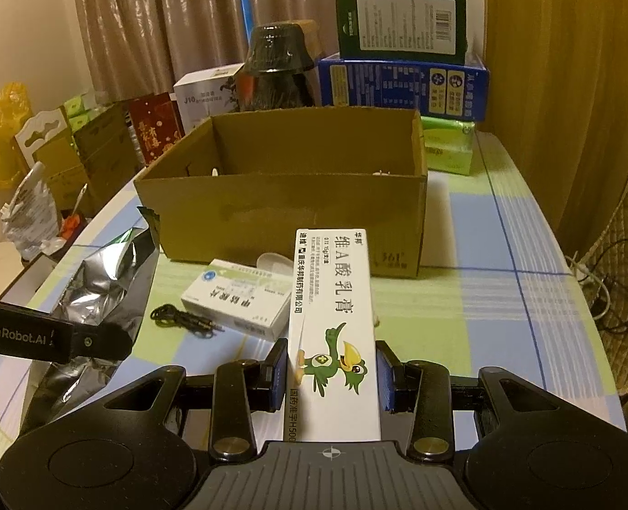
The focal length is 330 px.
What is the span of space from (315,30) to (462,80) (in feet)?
0.944

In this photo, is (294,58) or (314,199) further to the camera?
(294,58)

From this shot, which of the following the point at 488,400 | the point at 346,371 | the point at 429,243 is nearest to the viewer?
the point at 488,400

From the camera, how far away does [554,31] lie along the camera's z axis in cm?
46.7

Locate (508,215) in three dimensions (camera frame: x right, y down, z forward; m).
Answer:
(0.287, -0.059, 0.440)

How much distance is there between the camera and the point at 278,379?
0.096m

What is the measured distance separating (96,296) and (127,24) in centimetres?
184.5

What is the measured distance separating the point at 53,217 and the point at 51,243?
126 mm

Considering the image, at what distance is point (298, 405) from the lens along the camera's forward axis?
0.106m

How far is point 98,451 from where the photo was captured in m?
0.047

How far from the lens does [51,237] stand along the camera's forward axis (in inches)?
38.30

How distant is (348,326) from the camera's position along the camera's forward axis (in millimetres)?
124

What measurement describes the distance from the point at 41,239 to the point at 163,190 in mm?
1010

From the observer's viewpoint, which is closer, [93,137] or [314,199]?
[314,199]

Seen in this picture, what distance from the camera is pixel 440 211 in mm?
463

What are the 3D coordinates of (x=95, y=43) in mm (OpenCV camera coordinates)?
(-1231, -1179, 1320)

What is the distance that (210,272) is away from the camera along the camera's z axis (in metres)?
0.384

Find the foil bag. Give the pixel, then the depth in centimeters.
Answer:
(104, 297), 16.5 centimeters
